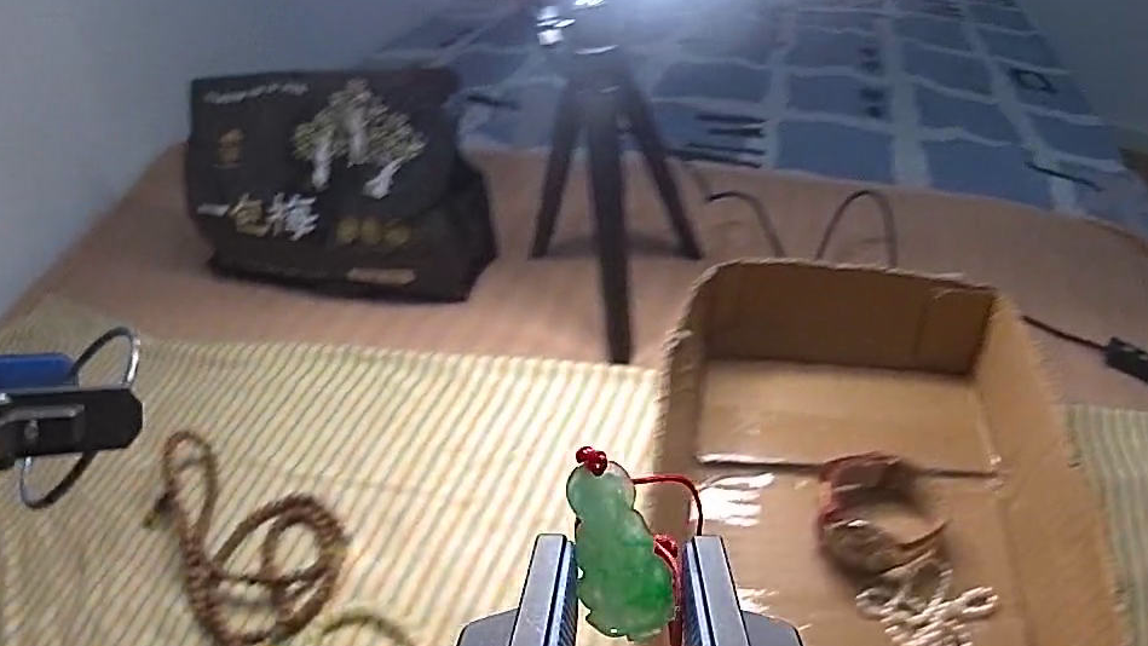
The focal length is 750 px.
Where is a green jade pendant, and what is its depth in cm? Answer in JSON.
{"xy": [619, 574], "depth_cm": 12.2}
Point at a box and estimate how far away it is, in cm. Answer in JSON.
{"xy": [795, 365], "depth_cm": 40.3}
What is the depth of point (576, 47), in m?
0.374
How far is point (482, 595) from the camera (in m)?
0.312
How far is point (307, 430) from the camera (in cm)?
39.1
